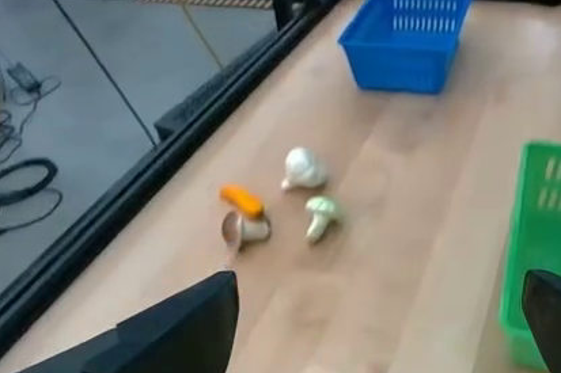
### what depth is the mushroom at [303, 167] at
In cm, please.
36.1

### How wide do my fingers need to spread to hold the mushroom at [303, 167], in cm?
3.2

